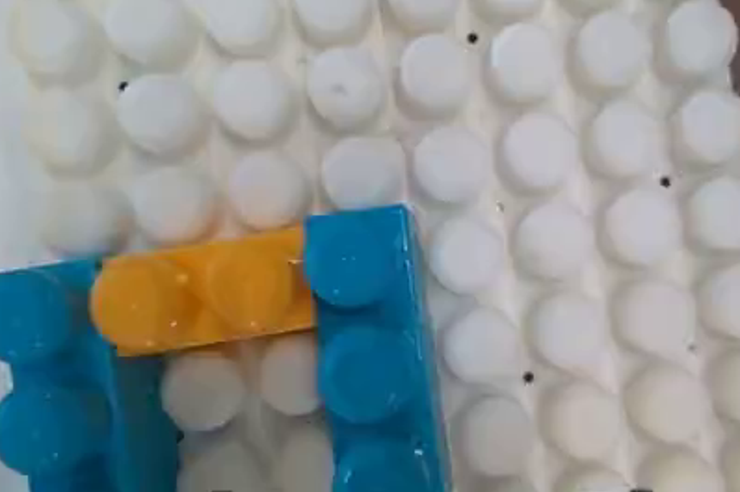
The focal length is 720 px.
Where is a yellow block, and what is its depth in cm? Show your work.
Position in the image: (207, 296)
Edge pixels: (192, 243), (209, 348)
Size in pixels = sqrt((209 - 192)^2 + (348 - 243)^2) = 106 px
Actual size: about 3.1 cm
Depth = focal length * actual size / size in pixels = 720 * 3.1 / 106 = 21.1 cm
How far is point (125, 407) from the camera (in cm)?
21.7
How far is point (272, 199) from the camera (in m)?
0.241
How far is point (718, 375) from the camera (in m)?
0.257
